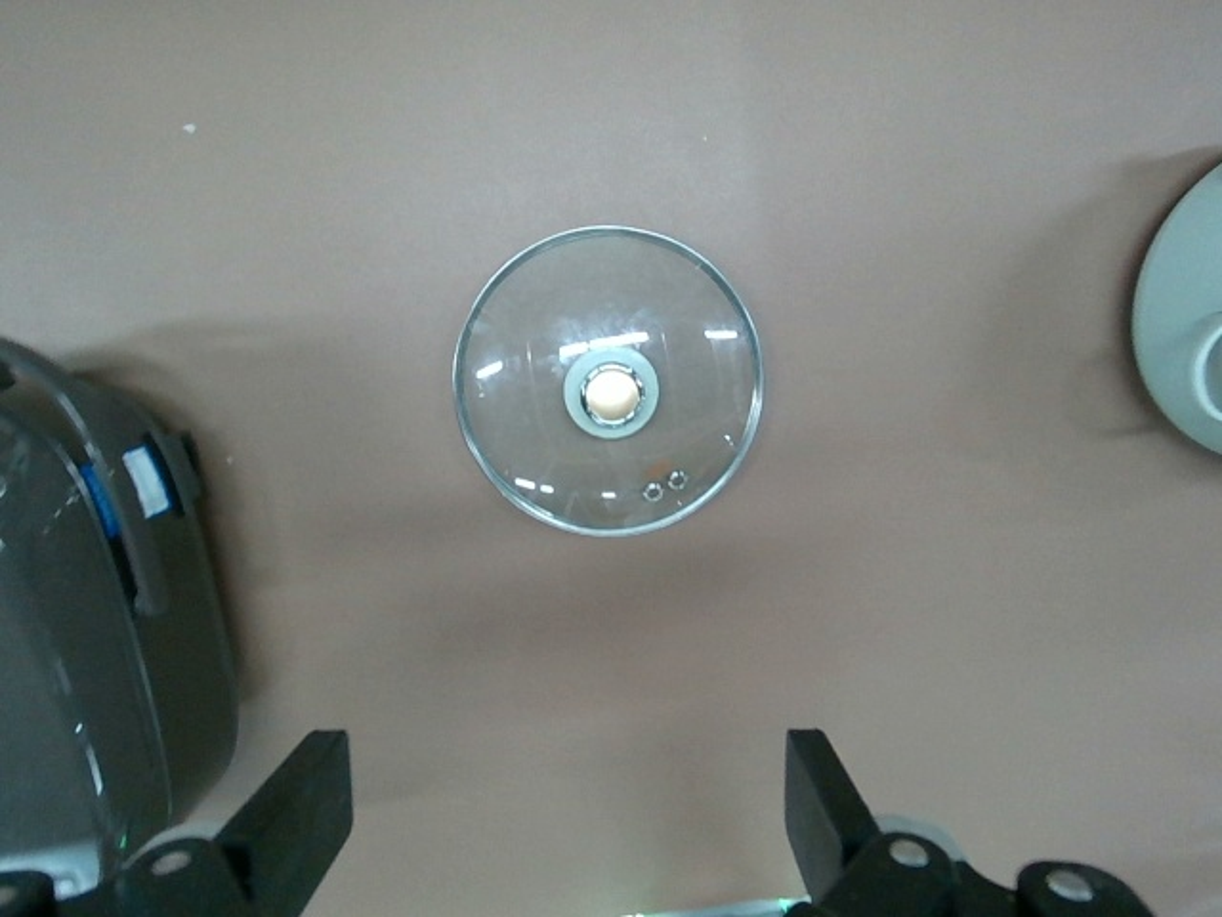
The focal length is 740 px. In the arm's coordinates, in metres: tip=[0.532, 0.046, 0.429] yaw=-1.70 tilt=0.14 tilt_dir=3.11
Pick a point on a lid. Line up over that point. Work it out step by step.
Lid: at (608, 379)
Where the gripper would land: (595, 424)
Error right in the image: about 0.010 m
Error up in the image: about 0.036 m
Image right, in the arm's axes = (cos(yaw), sin(yaw)) = (cos(-1.70), sin(-1.70)) = (-0.129, -0.992)
Image up, in the arm's axes = (-sin(yaw), cos(yaw)) = (0.992, -0.129)
Move = error right * image right + error up * image up = 0.010 * (-0.129, -0.992) + 0.036 * (0.992, -0.129) = (0.034, -0.015) m
Goal = tip + move = (0.532, 0.046) + (0.034, -0.015) = (0.566, 0.031) m
Length of the move = sqrt(0.034^2 + (-0.015)^2) = 0.037 m
Already lined up (within 0.02 m)? 0.037 >= 0.02, so no
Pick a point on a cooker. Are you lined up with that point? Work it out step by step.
Cooker: at (98, 631)
Where the gripper would land: (595, 424)
Error right in the image: about -0.296 m
Error up in the image: about -0.091 m
Image right, in the arm's axes = (cos(yaw), sin(yaw)) = (cos(-1.70), sin(-1.70)) = (-0.129, -0.992)
Image up, in the arm's axes = (-sin(yaw), cos(yaw)) = (0.992, -0.129)
Move = error right * image right + error up * image up = -0.296 * (-0.129, -0.992) + (-0.091) * (0.992, -0.129) = (-0.052, 0.305) m
Goal = tip + move = (0.532, 0.046) + (-0.052, 0.305) = (0.480, 0.351) m
Length of the move = sqrt((-0.052)^2 + 0.305^2) = 0.309 m
Lined up (within 0.02 m)? 0.309 >= 0.02, so no
